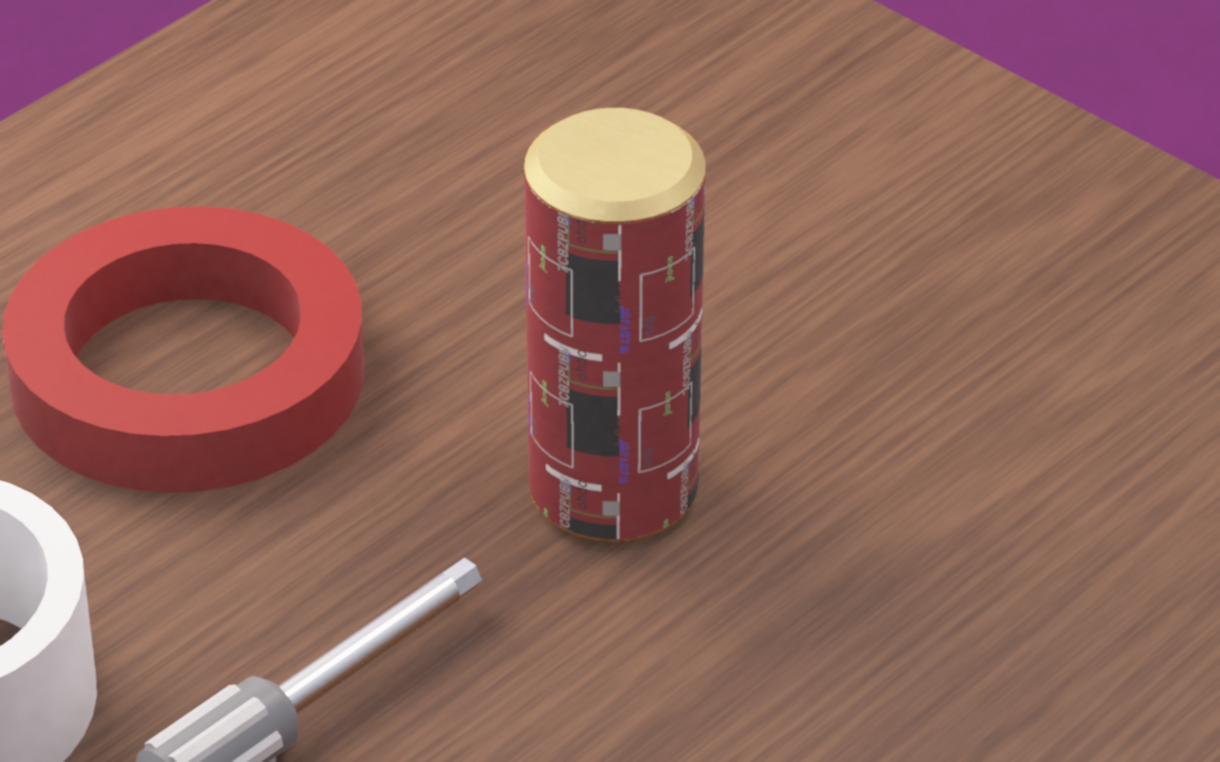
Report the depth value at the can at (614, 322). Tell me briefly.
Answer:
Estimated at 1.160 m.
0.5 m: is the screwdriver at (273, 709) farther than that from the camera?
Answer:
Yes
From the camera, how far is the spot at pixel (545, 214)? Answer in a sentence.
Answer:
The spot at pixel (545, 214) sits about 1.146 m away.
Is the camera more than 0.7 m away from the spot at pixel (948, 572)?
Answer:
Yes
